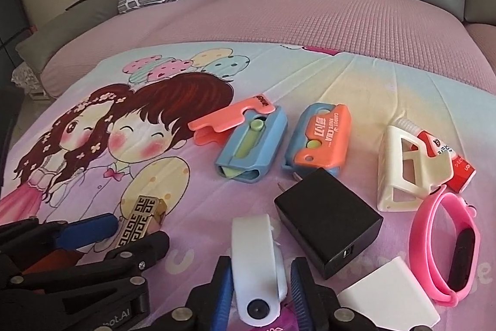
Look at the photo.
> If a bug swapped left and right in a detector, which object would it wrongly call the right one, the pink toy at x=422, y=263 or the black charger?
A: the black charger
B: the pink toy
A
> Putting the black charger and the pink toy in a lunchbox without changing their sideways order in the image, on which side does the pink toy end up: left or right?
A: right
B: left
A
